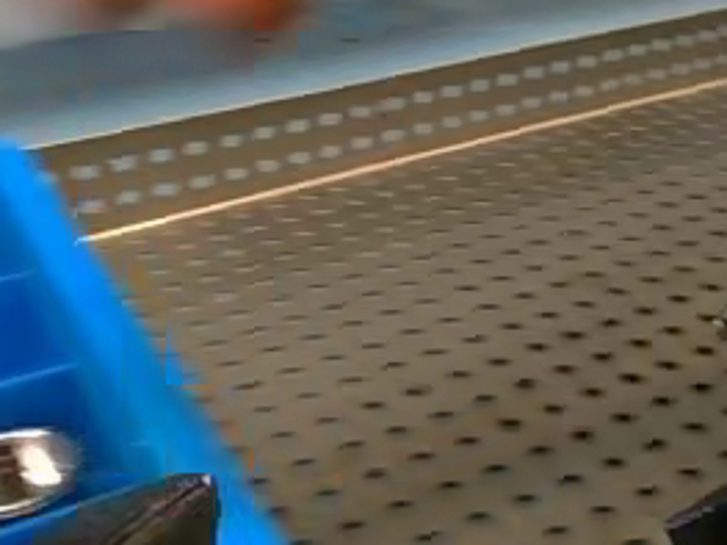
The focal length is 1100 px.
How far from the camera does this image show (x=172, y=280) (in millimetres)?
422

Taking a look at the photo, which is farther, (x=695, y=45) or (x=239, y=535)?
(x=695, y=45)

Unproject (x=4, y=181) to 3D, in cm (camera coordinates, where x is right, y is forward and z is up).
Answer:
(-11.2, 35.2, 2.8)

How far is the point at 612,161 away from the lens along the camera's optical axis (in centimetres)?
49.3

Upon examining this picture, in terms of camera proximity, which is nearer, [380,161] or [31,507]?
[31,507]

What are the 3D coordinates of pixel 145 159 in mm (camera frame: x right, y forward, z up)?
(-92, 479, 48)

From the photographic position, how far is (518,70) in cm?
55.0

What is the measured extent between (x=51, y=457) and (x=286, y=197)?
21.5cm

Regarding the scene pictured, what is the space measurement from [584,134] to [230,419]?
10.10 inches

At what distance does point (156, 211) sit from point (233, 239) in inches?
1.66

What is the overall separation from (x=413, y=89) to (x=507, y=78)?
5.2 centimetres

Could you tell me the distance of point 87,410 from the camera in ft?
0.928

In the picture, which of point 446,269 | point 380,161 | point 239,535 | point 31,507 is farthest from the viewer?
point 380,161

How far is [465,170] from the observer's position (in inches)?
19.45

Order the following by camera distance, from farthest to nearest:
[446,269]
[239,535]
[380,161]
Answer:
1. [380,161]
2. [446,269]
3. [239,535]

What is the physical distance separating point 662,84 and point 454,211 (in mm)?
177

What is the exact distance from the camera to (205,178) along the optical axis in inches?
18.98

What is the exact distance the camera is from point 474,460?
1.051 ft

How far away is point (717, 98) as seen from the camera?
55.3 centimetres

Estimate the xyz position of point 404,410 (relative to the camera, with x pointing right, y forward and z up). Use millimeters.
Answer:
(14, 344, -44)

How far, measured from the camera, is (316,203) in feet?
1.557

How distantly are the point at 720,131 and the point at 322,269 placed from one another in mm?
218

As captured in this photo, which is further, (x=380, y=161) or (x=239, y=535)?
(x=380, y=161)
